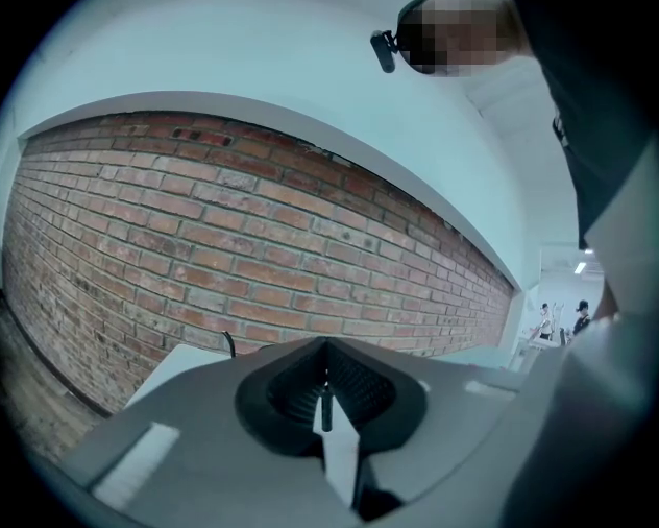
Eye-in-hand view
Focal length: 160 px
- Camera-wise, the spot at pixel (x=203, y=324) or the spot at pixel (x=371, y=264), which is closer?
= spot at pixel (x=203, y=324)
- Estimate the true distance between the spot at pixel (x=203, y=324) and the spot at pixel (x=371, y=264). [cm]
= 54.8
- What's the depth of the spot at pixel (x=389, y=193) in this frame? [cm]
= 53.4
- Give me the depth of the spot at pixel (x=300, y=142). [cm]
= 41.8
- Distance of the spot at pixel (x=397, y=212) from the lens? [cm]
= 55.1
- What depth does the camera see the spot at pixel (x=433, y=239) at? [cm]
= 62.7
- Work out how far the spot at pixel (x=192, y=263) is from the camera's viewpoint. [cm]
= 34.0
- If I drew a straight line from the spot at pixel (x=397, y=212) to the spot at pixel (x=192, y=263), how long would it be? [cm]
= 68.5
